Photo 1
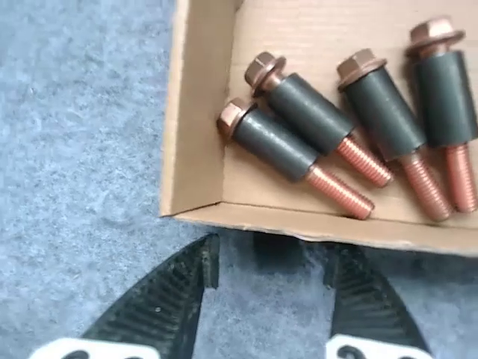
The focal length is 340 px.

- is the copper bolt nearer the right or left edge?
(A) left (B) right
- B
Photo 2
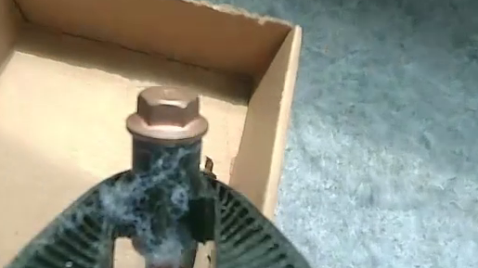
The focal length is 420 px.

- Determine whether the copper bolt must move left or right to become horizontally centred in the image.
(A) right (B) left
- A
